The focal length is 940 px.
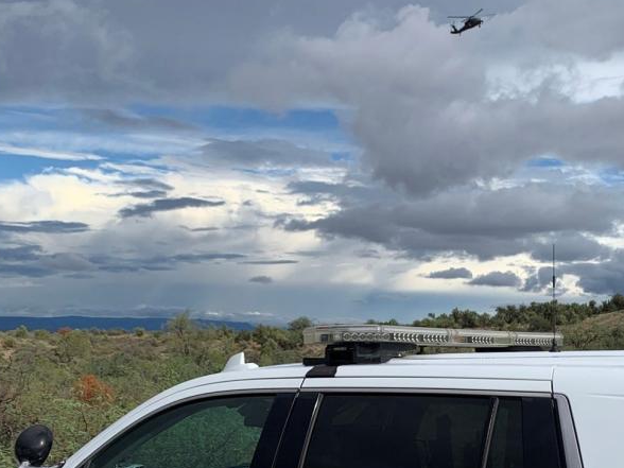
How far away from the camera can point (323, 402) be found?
3.12 meters

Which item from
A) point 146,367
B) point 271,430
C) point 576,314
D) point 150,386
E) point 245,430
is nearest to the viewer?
point 271,430

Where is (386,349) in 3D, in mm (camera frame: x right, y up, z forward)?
(264, -409, 3300)

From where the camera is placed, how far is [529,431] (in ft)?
8.42

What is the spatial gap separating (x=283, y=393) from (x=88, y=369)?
15.8 meters

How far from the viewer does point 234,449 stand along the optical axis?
161 inches

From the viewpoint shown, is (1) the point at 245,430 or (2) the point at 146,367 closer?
(1) the point at 245,430

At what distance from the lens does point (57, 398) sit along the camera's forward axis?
40.8 feet

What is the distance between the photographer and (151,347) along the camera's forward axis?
89.8 feet

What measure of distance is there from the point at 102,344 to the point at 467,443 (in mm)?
30317

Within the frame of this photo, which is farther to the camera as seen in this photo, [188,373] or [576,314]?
[576,314]

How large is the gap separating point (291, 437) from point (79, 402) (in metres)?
9.95

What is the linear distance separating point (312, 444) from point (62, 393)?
11.7 m

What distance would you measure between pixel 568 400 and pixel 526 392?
14 cm

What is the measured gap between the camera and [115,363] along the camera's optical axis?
19.0m

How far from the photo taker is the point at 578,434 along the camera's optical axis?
244cm

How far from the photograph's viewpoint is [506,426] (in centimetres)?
263

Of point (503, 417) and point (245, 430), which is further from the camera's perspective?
point (245, 430)

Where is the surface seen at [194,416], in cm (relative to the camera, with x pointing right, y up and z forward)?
(-46, -73, 382)

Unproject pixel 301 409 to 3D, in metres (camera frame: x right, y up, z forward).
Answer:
(-0.03, -0.59, 3.15)

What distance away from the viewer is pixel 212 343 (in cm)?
2458

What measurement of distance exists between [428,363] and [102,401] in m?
11.2

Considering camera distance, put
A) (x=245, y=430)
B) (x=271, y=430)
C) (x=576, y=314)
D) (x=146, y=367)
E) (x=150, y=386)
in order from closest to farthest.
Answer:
(x=271, y=430) < (x=245, y=430) < (x=150, y=386) < (x=146, y=367) < (x=576, y=314)
